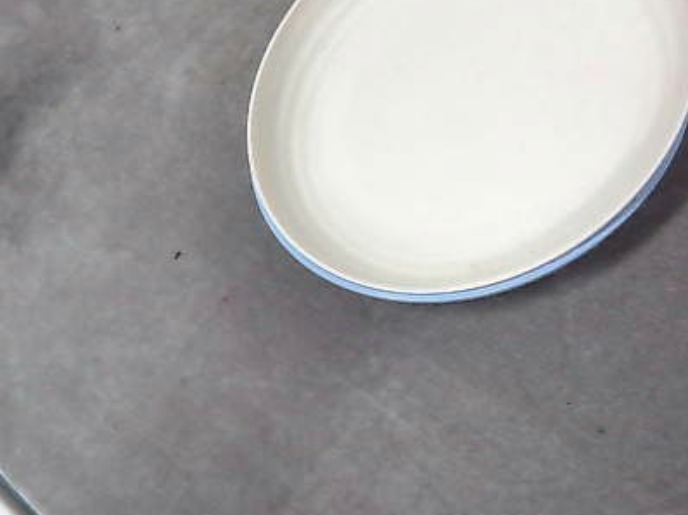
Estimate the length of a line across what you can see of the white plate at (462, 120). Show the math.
Real size ~ 19.7 cm
Opposite edges: (249, 130), (681, 130)
Size in the image = 681 - 249 = 432 px
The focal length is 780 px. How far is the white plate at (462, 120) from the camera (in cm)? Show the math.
Depth = focal length * real size / size in the image = 780 * 19.7 / 432 = 35.6 cm
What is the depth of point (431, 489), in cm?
33.0
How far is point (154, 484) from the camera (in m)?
0.383
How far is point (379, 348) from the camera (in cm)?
36.1
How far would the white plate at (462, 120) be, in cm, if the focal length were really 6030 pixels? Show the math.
Depth = focal length * real size / size in the image = 6030 * 19.7 / 432 = 275.0 cm
